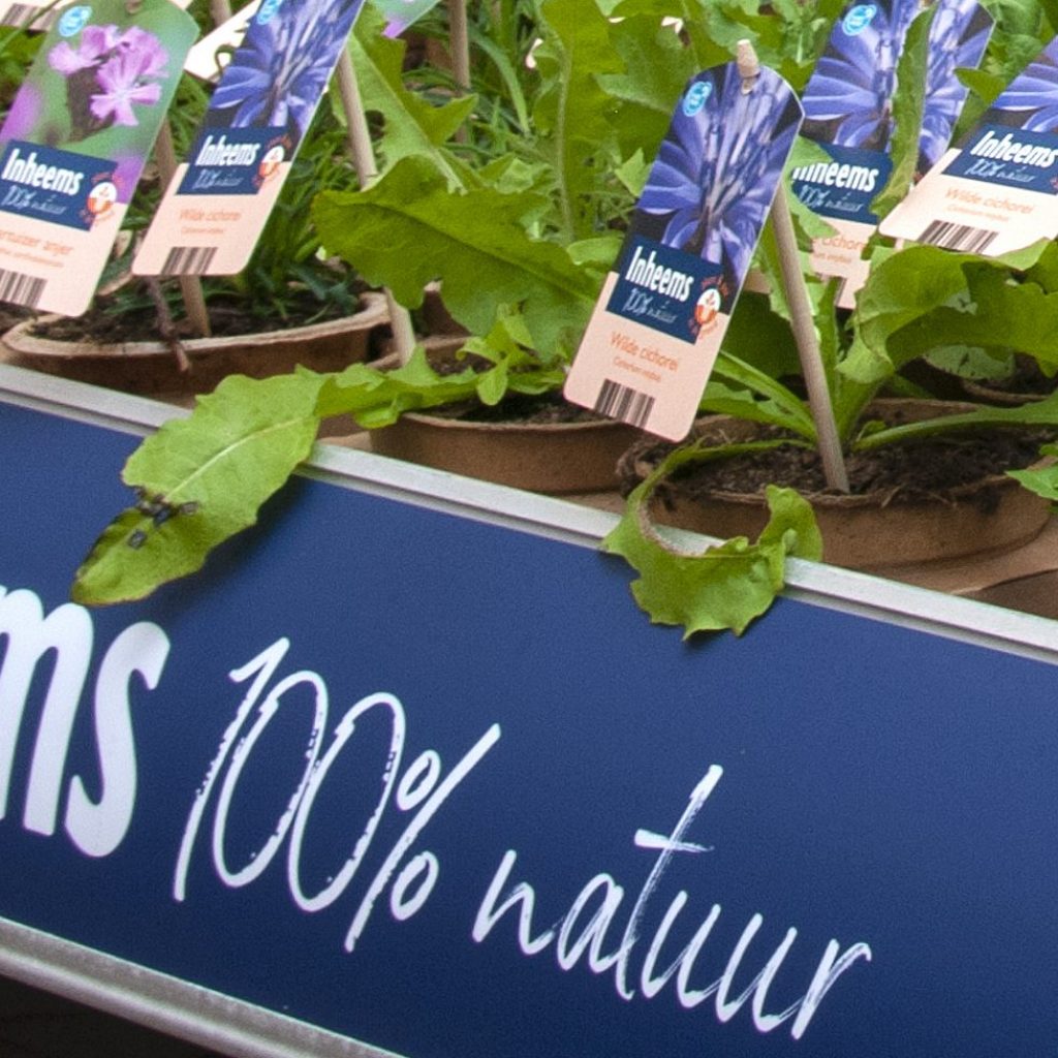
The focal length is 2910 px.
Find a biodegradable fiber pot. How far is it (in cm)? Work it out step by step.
Location: (512, 449)
Edge pixels: (370, 437), (616, 458)
Size in the image = √((616 − 370)² + (458 − 437)²) = 247 px
True size ≈ 8.1 cm
Distance = focal length × true size / size in the image = 2910 × 8.1 / 247 = 95.4 cm
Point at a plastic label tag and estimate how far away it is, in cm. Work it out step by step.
Location: (686, 253)
Edge pixels: (622, 417), (761, 69)
Size in the image = √((761 − 622)² + (417 − 69)²) = 375 px
True size ≈ 10.5 cm
Distance = focal length × true size / size in the image = 2910 × 10.5 / 375 = 81.5 cm
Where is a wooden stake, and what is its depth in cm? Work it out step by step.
Location: (802, 310)
Edge pixels: (742, 40), (840, 491)
Size in the image = √((840 − 742)² + (491 − 40)²) = 462 px
True size ≈ 13.4 cm
Distance = focal length × true size / size in the image = 2910 × 13.4 / 462 = 84.4 cm
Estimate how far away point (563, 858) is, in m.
0.76
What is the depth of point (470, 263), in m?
0.88
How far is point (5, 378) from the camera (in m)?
0.92
